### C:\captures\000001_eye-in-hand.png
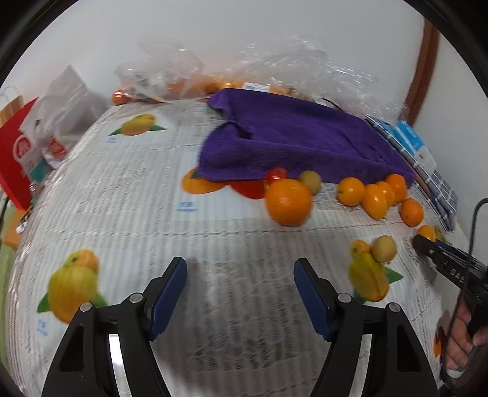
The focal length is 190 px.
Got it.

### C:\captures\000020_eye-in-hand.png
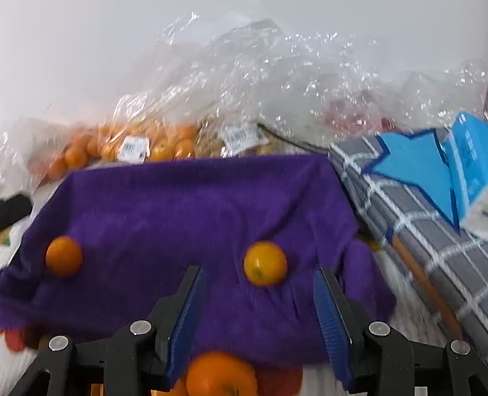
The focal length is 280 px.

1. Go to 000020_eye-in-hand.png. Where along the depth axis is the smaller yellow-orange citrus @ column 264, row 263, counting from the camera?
20.2 centimeters
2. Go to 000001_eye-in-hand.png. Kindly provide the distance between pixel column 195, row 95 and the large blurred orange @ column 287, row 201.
32.7 centimeters
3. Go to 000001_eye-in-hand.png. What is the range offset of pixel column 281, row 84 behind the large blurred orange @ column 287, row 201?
22.4 centimeters
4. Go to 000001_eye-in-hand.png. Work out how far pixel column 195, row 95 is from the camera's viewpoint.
32.8 centimeters
